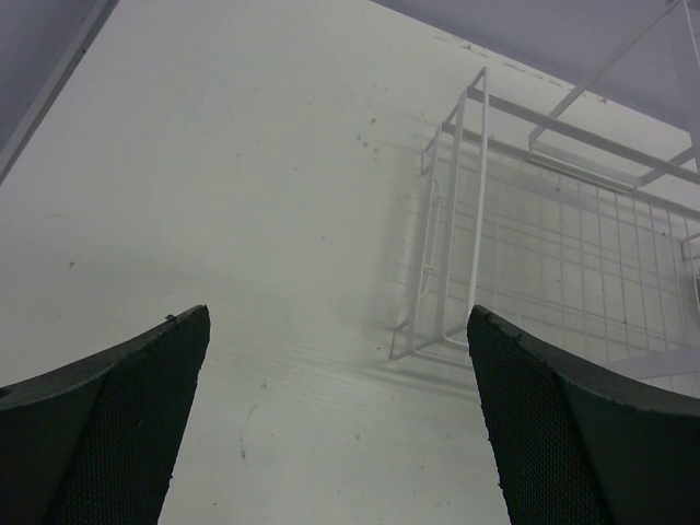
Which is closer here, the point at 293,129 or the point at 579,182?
the point at 293,129

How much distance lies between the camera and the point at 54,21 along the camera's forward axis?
445mm

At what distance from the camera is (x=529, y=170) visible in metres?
0.549

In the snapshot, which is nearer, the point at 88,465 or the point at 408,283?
the point at 88,465

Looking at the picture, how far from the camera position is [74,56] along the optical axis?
44.0cm

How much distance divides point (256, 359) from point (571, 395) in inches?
12.92

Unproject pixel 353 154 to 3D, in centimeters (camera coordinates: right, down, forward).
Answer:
(-0.4, -12.5, 48.1)

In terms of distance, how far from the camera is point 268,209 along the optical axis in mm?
428

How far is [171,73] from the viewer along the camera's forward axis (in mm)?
454

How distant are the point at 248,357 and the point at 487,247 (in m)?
0.286

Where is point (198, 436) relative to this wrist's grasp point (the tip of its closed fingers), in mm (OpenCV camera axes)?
(-119, 113, 192)

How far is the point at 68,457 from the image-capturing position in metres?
0.079

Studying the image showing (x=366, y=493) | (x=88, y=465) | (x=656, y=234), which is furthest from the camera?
(x=656, y=234)

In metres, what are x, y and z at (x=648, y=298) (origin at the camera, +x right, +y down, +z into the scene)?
(0.363, 0.040, 0.526)

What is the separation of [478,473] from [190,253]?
0.333 meters

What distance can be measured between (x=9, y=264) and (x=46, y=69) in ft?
0.713

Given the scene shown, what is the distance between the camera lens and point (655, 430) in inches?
2.16

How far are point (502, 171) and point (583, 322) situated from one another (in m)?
0.205

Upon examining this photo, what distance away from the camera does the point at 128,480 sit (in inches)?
3.89

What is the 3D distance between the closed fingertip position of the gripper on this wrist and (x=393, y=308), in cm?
28.2

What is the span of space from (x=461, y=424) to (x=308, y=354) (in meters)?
0.159

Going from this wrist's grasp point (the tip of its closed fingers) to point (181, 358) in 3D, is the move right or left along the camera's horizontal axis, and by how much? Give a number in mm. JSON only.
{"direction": "left", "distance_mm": 45}

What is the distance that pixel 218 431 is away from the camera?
13.59 inches

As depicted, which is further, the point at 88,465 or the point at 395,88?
the point at 395,88

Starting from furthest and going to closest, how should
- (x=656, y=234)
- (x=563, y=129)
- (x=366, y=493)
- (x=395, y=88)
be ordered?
(x=656, y=234), (x=395, y=88), (x=563, y=129), (x=366, y=493)

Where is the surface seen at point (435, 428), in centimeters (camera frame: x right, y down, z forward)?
(7.3, 15.1, 39.5)

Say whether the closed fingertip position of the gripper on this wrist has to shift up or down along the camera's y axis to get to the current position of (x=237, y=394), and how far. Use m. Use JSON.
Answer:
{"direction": "down", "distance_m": 0.084}
